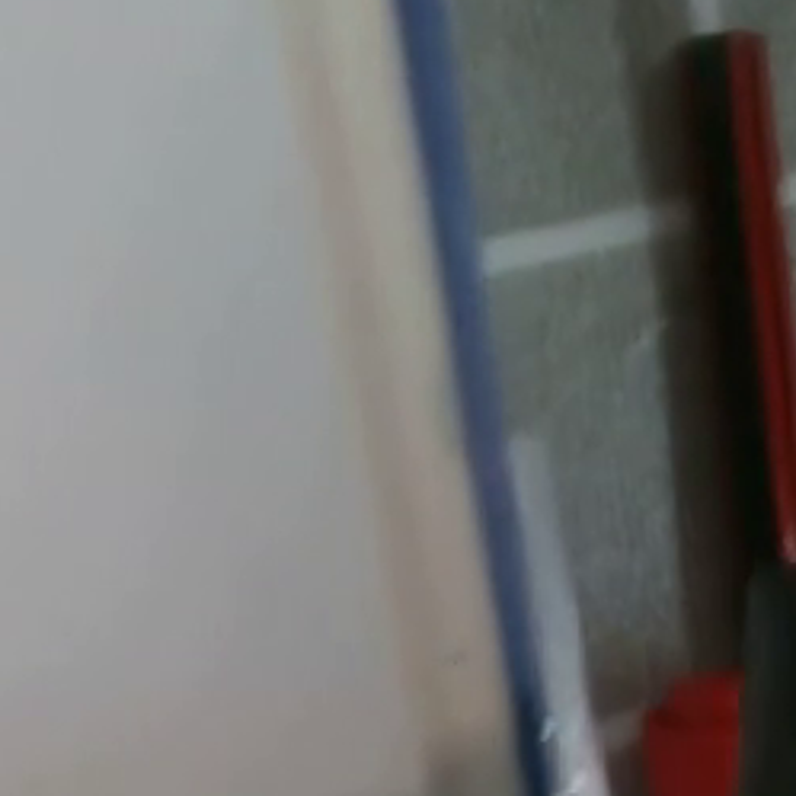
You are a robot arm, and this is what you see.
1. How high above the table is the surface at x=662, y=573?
0.0 inches
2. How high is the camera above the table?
5.3 inches
